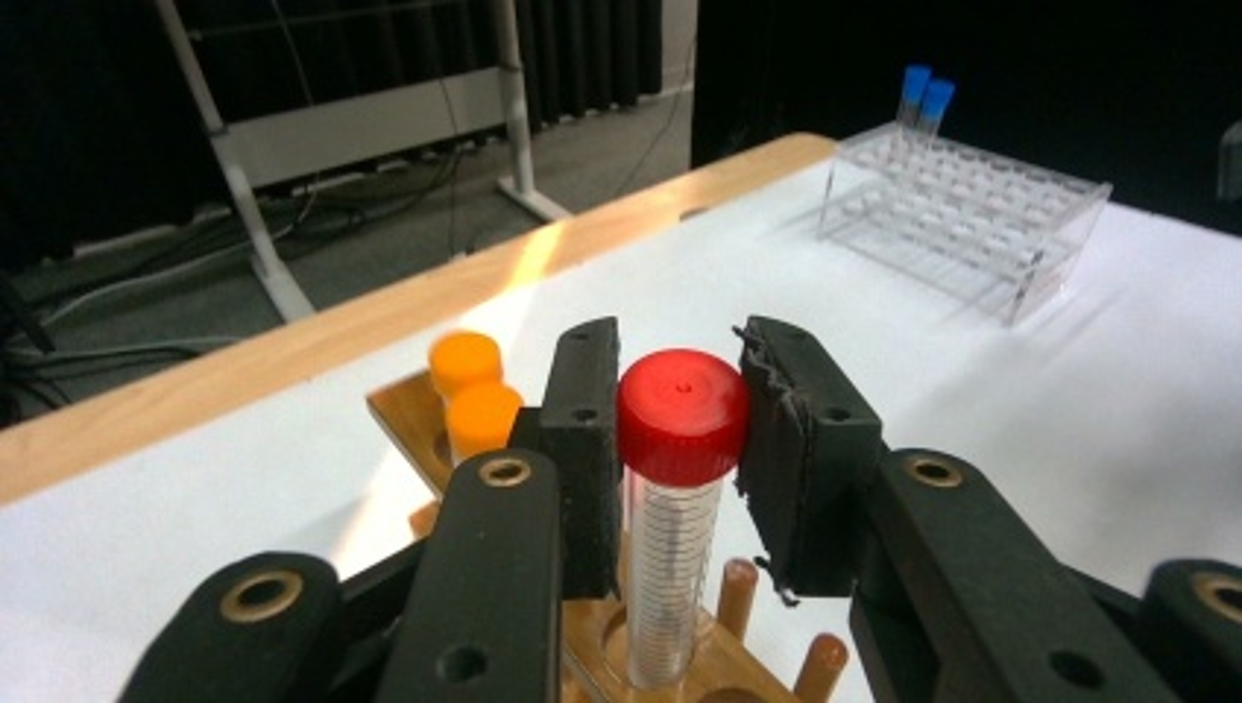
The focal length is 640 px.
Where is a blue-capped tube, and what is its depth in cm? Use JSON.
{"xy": [938, 95], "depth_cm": 42.2}
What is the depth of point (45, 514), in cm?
29.7
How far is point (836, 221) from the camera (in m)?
0.513
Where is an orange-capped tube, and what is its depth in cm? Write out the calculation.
Position in the image: (481, 417)
Opposite edges: (449, 430), (520, 403)
Span in the image = √((520 - 449)² + (430 - 403)²) = 76 px
Actual span ≈ 2.0 cm
Distance from the camera = focal length × actual span / span in the image = 640 × 2.0 / 76 = 16.8 cm
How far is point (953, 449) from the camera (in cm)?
32.3
